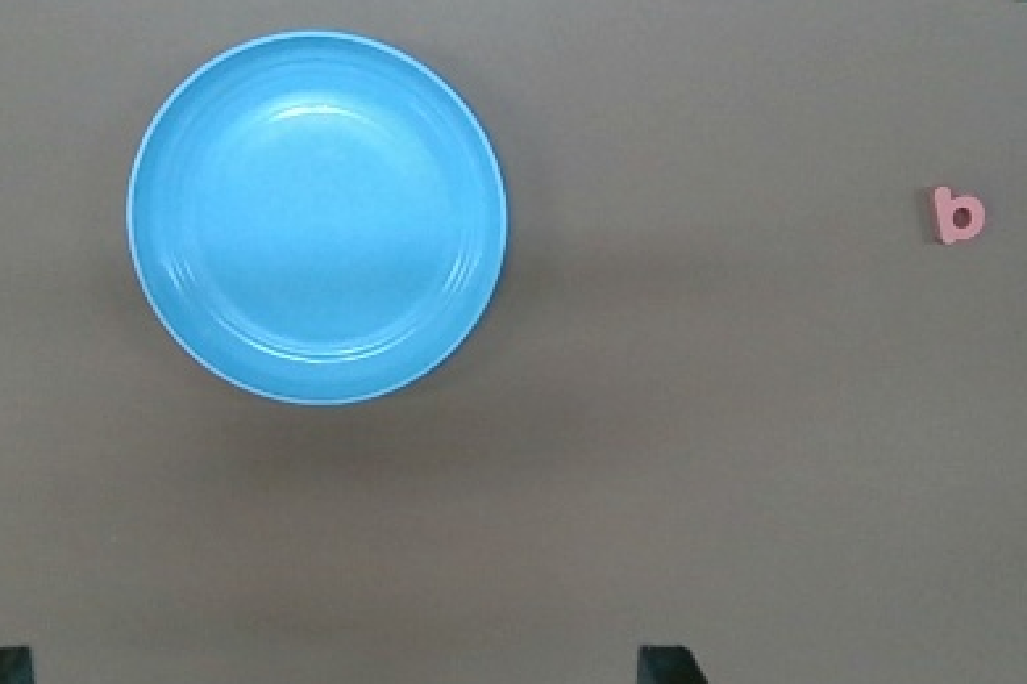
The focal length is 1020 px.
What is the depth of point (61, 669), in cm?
60.9
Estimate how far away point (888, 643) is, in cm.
60.8
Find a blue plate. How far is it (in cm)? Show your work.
Pixel: (317, 206)
Edges: (183, 84), (449, 350)
Apparent span = √((449 − 183)² + (350 − 84)²) = 376 px
True span ≈ 19.6 cm
Distance = focal length × true span / apparent span = 1020 × 19.6 / 376 = 53.2 cm
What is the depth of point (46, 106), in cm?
54.0
